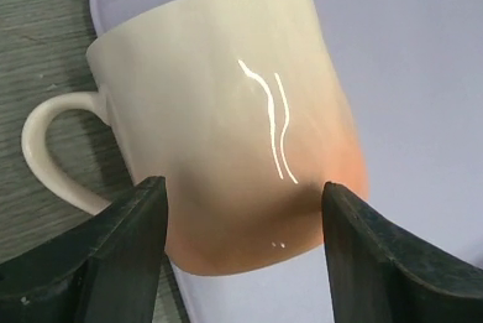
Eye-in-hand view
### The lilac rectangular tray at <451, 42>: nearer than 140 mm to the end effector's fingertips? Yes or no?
No.

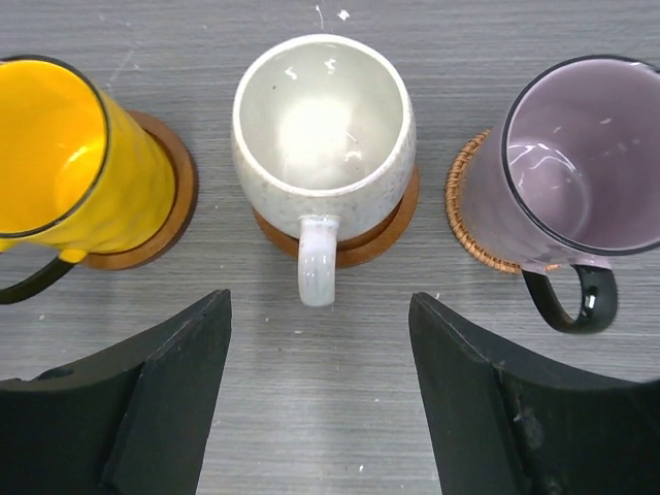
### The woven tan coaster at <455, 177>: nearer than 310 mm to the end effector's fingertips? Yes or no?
Yes.

